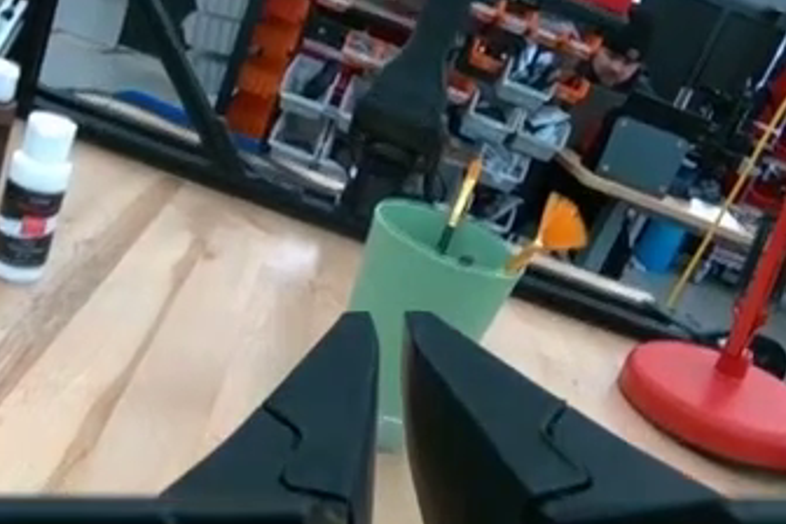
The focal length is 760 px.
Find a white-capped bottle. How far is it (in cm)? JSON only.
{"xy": [40, 169], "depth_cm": 43.1}
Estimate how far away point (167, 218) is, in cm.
61.8
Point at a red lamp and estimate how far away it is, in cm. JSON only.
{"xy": [733, 410], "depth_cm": 56.6}
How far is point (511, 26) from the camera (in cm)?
219.0
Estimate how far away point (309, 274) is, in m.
0.61
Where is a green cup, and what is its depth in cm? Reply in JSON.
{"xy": [410, 279], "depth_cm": 38.8}
